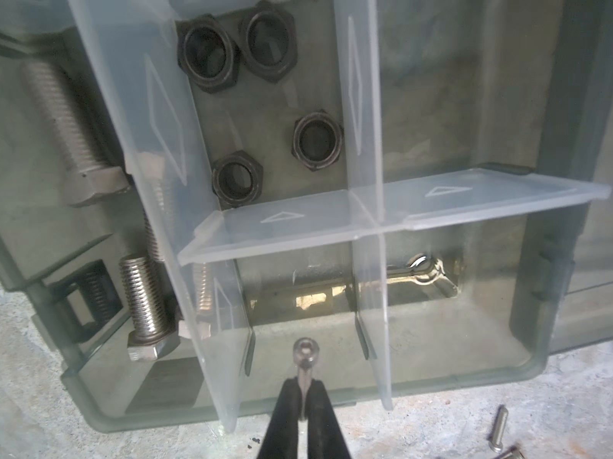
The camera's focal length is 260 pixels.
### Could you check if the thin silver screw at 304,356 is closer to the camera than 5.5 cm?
no

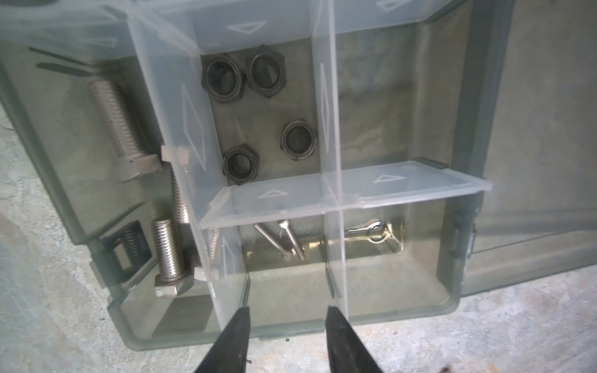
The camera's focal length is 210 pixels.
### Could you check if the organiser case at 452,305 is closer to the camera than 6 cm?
no

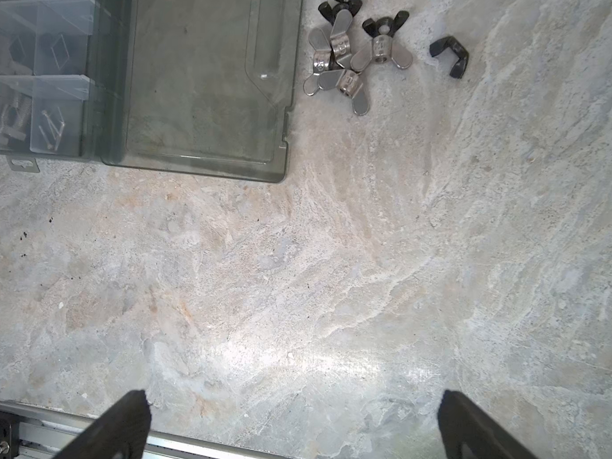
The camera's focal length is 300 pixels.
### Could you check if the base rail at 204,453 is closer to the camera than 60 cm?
yes

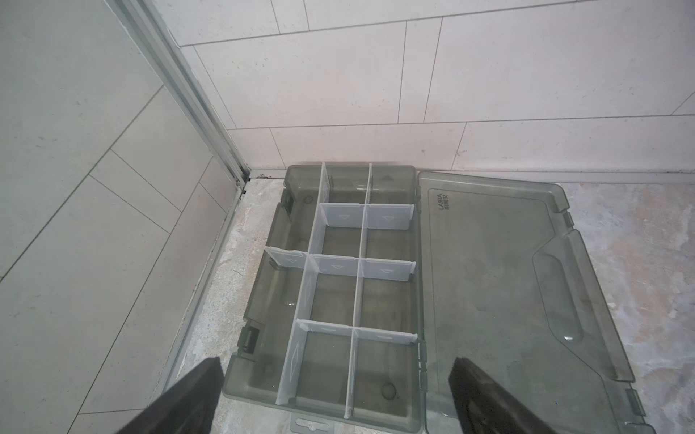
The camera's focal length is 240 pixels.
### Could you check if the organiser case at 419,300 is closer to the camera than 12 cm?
no

